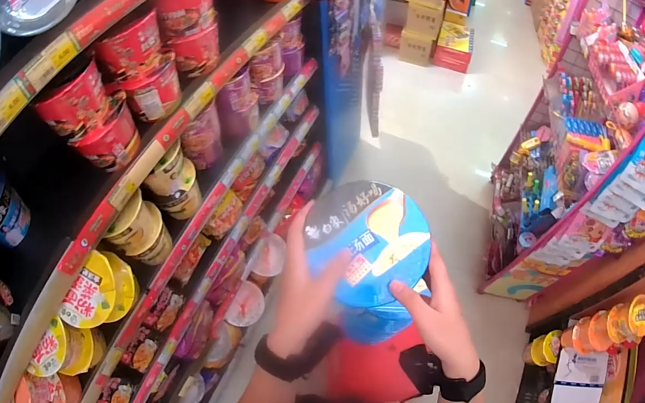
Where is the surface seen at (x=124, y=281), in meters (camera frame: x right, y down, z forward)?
(-0.390, 0.172, 0.586)

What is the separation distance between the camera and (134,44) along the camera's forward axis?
17.30 inches

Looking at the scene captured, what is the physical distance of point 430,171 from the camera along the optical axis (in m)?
1.799

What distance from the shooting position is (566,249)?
0.848 m

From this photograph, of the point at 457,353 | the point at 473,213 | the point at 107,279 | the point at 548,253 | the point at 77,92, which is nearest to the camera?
the point at 457,353

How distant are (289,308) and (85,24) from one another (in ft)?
1.433

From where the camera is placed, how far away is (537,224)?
1.039 metres

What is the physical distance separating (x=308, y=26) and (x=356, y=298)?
0.876 m

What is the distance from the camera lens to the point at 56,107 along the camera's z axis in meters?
0.360

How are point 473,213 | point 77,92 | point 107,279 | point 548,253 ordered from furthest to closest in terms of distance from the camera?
point 473,213 > point 548,253 > point 107,279 > point 77,92

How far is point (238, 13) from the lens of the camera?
0.877 m

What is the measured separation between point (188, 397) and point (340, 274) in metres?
1.052

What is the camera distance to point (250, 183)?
3.519ft

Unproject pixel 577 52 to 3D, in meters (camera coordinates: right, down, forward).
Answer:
(1.005, -0.541, 0.962)

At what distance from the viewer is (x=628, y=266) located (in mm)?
774

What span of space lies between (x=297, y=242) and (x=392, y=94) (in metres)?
1.938

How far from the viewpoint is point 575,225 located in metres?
0.771

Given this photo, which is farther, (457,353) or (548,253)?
(548,253)

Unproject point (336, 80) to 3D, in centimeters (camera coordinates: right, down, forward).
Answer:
(5.2, -44.4, 120.2)

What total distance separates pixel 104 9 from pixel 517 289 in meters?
1.666

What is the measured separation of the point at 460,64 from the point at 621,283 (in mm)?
1930

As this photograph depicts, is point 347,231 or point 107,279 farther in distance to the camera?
point 107,279

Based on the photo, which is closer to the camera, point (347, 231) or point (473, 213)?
point (347, 231)
